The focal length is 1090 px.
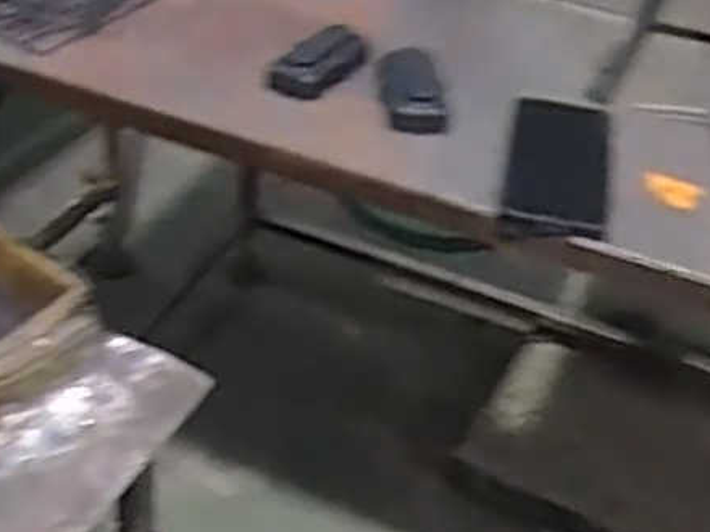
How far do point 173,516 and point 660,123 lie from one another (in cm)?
92.9

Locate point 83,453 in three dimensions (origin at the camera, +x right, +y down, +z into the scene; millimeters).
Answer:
(-177, 122, 698)

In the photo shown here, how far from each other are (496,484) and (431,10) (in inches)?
31.64

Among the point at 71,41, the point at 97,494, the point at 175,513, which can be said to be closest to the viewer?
the point at 97,494

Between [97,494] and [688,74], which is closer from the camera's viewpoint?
[97,494]

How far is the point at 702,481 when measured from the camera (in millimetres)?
1647

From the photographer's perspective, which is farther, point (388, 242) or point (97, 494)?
point (388, 242)

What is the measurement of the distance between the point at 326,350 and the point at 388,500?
1.202 ft

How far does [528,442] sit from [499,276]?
35.6 centimetres

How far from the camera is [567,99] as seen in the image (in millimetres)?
930

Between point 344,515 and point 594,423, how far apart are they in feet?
1.32

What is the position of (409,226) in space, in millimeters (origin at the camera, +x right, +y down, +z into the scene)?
(92, -68, 1902)

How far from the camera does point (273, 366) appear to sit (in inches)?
75.65

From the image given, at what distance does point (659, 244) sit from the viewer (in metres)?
0.77

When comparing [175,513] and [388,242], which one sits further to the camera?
[388,242]

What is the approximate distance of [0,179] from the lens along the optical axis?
2.40 meters

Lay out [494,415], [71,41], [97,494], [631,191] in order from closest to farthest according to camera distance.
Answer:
[97,494]
[631,191]
[71,41]
[494,415]

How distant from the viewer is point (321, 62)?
0.91 m

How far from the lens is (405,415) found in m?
1.90

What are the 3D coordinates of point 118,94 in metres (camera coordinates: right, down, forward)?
(-0.187, -0.136, 0.852)

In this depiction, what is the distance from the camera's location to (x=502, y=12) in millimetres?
1091

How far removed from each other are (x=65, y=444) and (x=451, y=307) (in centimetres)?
129.2

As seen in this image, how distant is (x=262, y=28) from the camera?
939mm
